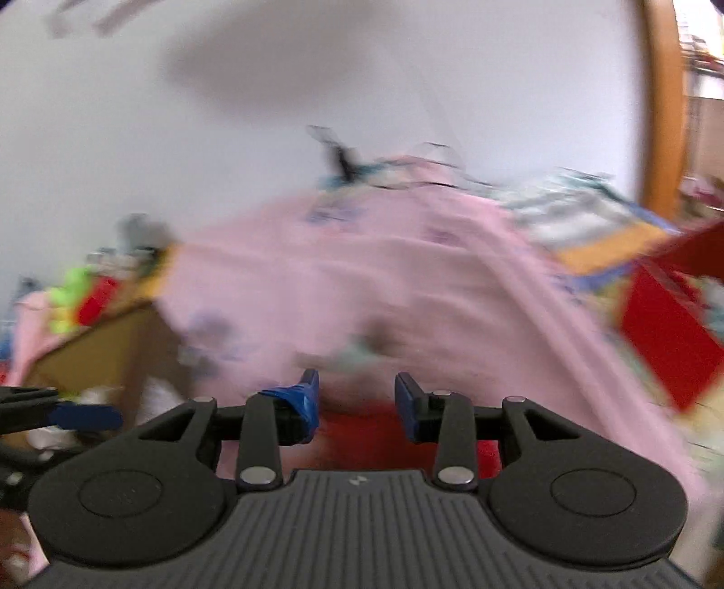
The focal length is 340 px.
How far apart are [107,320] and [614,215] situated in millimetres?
866

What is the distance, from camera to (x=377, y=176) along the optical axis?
1.977ft

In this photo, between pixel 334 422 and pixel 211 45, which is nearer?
pixel 334 422

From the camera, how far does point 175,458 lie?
0.06 metres

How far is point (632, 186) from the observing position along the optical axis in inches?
34.30

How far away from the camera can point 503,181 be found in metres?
0.79

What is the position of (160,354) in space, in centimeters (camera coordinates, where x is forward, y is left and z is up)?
(32.3, 22.1, -6.3)

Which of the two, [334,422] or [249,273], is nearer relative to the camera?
[334,422]

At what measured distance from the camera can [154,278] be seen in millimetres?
628

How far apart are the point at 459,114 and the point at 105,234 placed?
0.90 meters

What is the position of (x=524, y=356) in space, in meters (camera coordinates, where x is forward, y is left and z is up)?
(0.282, -0.150, -0.054)

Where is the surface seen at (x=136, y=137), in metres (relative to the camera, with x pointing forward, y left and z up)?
(0.553, 0.487, 0.348)

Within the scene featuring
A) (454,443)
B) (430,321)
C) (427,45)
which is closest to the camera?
(454,443)

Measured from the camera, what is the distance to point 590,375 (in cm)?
24.3

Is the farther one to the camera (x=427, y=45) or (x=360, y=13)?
(x=427, y=45)

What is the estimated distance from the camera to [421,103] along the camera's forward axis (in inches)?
25.35

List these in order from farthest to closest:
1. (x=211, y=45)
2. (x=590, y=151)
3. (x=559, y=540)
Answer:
(x=590, y=151) > (x=211, y=45) > (x=559, y=540)

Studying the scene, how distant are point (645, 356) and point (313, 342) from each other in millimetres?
427

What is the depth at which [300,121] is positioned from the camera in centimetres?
62.6

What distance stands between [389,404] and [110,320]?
1.203 feet

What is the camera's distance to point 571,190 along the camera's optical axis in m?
0.64

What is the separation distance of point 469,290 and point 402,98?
498mm

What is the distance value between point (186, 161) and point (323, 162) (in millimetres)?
305
